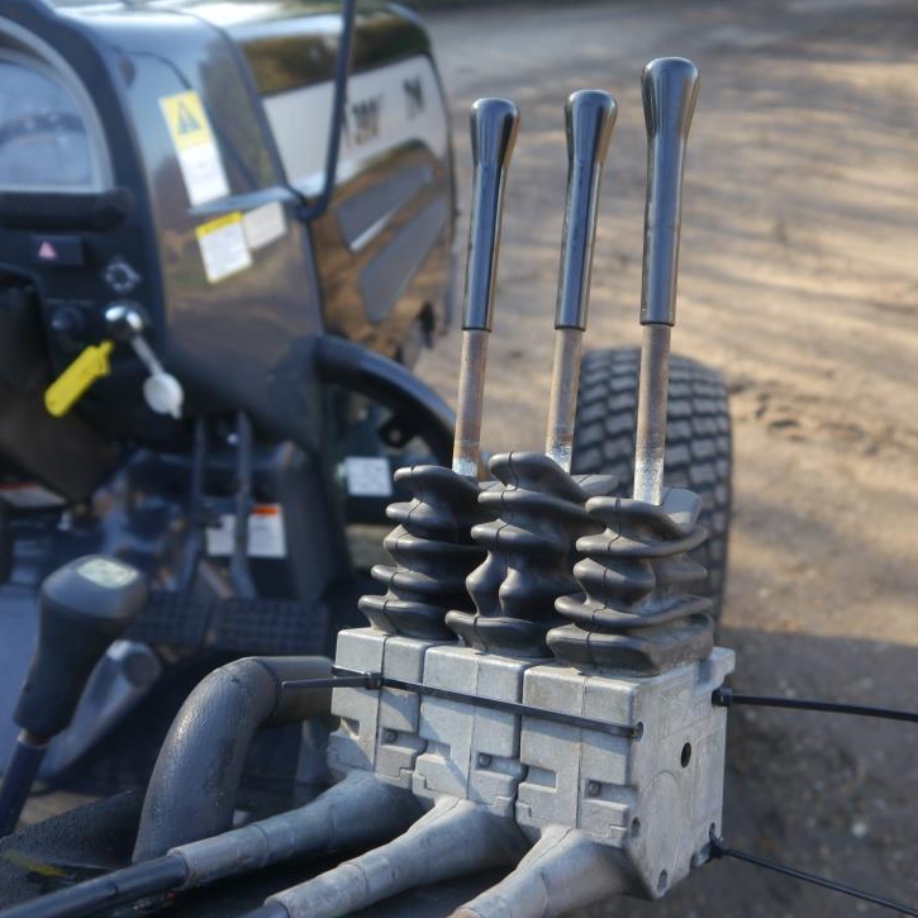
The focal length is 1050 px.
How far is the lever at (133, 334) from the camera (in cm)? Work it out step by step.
Opposite edges: (114, 304), (177, 419)
Actual size ≈ 11.5 cm
Size in pixels = √((177 - 114)² + (419 - 304)²) = 131 px
Depth = focal length × actual size / size in pixels = 1050 × 11.5 / 131 = 92.2 cm
